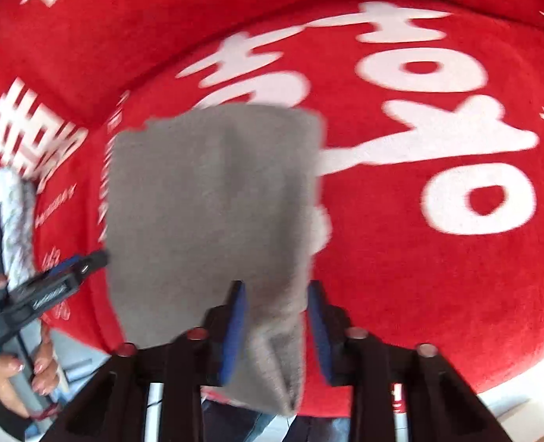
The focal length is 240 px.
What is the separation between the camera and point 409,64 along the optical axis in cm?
16.7

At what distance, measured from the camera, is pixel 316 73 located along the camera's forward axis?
203mm

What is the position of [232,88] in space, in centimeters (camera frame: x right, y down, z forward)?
(-4.5, -14.7, 23.8)

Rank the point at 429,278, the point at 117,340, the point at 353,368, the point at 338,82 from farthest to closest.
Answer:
the point at 117,340 > the point at 338,82 > the point at 429,278 > the point at 353,368

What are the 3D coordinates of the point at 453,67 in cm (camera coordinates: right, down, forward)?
(17.8, -15.3, 15.0)

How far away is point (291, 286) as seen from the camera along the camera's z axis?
0.15m

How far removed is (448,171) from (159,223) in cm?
24.5

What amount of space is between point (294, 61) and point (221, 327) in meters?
0.25

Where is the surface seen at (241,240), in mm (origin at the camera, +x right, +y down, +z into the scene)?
(-21, 13, 167)

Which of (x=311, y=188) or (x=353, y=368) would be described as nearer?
(x=353, y=368)

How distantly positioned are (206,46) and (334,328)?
351 mm

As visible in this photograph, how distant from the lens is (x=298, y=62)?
0.694ft

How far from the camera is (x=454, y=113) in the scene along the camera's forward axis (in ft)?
0.49

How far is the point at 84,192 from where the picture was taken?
15.23 inches

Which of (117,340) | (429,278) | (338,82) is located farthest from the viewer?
(117,340)

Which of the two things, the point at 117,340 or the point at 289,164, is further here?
the point at 117,340

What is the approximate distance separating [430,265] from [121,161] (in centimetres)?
31.8

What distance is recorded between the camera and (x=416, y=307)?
5.98 inches

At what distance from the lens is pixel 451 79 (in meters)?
0.15

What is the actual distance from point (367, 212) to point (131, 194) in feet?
0.72

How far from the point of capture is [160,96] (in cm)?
29.1

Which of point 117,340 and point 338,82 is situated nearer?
point 338,82

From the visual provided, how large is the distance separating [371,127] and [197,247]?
6.72 inches
